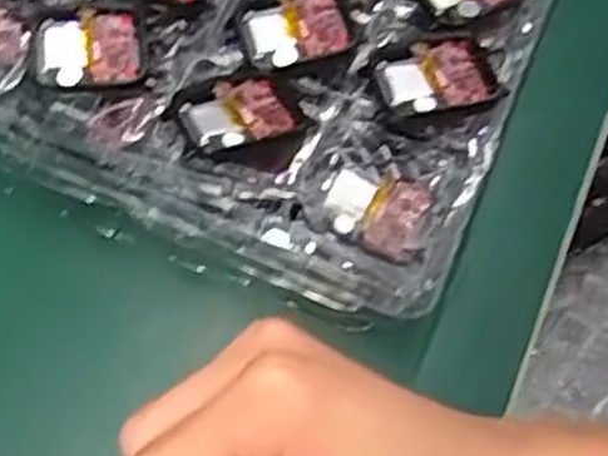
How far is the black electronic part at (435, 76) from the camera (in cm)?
34.3
